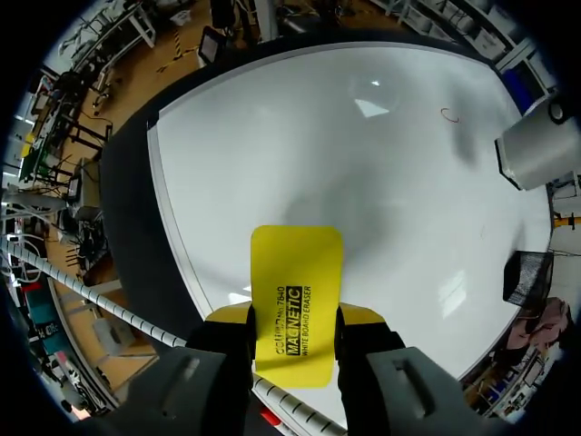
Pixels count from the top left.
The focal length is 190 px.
The yellow eraser @ (298, 263) sits 90 mm from the camera.
Seen from the camera, the surface at (259, 219) lies at a depth of 167 mm.
The surface at (389, 201) appears at a camera distance of 165 mm.
The z-distance from the camera to the surface at (174, 123) is 173 mm.
